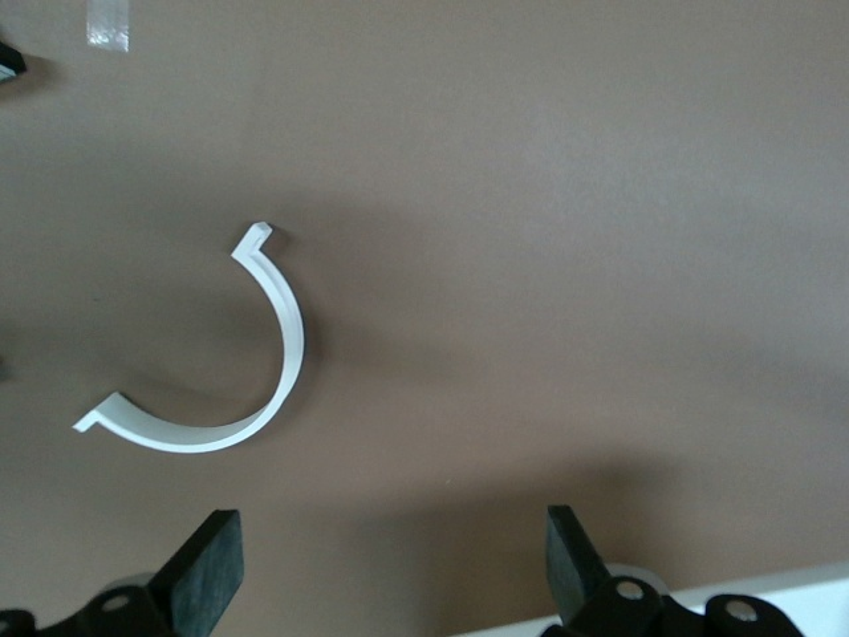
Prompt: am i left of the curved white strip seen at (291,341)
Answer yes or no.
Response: No.

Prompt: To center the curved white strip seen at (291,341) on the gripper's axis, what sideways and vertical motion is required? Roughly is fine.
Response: Left by 8 cm, up by 4 cm.

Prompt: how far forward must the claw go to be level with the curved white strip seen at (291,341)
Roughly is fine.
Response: 18 cm.

